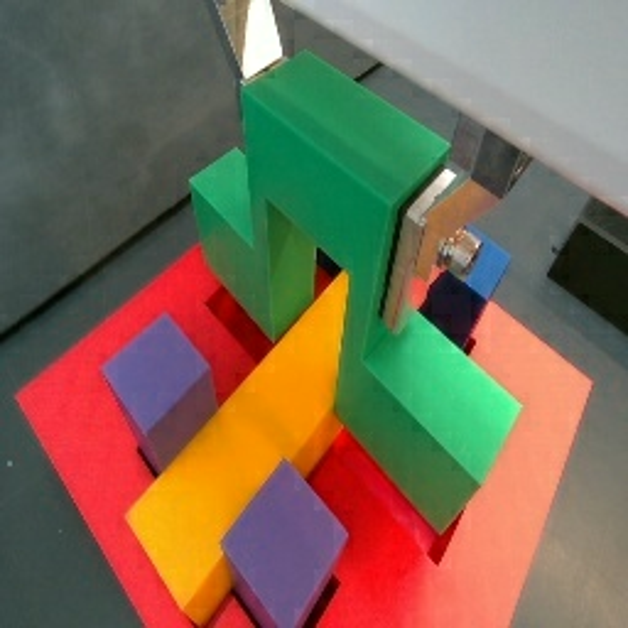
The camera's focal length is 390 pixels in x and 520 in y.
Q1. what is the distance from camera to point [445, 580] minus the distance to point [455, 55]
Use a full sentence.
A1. The front-to-back separation from point [455, 55] back to point [445, 580] is 10 cm.

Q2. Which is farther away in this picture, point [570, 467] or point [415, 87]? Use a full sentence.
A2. Of point [570, 467] and point [415, 87], the one farther from the camera is point [415, 87].

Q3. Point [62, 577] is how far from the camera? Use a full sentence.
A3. From the viewpoint of this photo, point [62, 577] is 21 cm away.

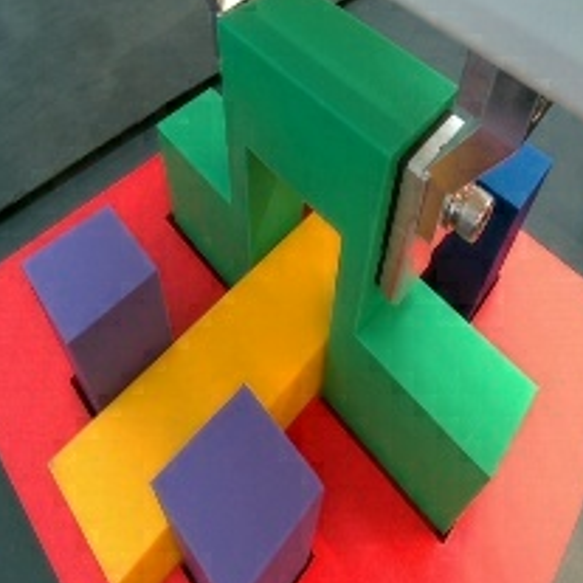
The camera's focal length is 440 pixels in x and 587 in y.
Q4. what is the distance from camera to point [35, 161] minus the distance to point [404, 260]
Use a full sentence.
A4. The front-to-back separation from point [404, 260] back to point [35, 161] is 17 cm.

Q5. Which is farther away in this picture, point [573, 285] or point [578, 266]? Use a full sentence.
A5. Of point [573, 285] and point [578, 266], the one farther from the camera is point [578, 266].

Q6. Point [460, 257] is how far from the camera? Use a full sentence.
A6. From the viewpoint of this photo, point [460, 257] is 18 cm away.

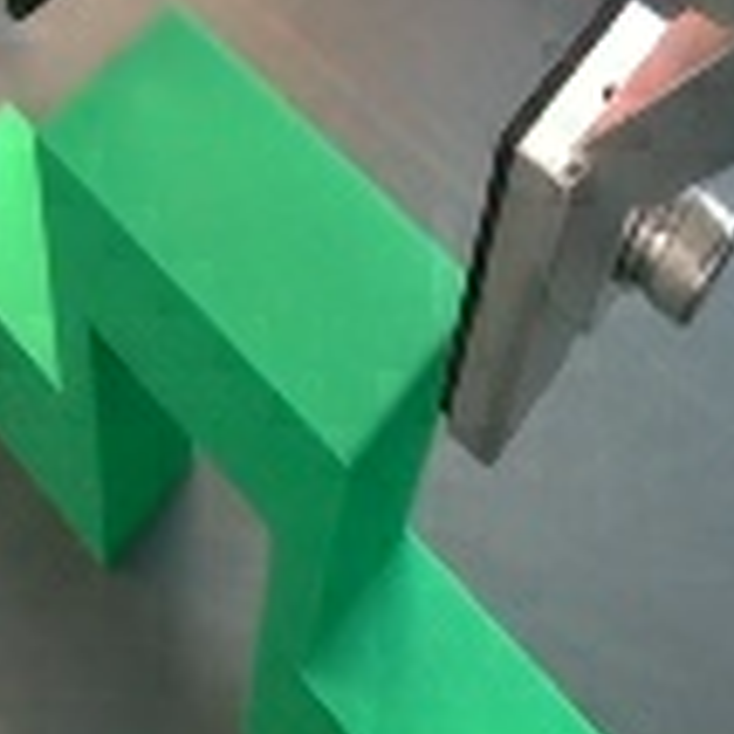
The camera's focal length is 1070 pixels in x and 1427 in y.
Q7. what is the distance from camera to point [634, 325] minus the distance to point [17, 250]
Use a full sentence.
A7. The front-to-back separation from point [17, 250] back to point [634, 325] is 8 cm.

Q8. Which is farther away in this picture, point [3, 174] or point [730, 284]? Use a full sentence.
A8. Of point [3, 174] and point [730, 284], the one farther from the camera is point [730, 284].

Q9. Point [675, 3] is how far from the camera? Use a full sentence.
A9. From the viewpoint of this photo, point [675, 3] is 34 cm away.

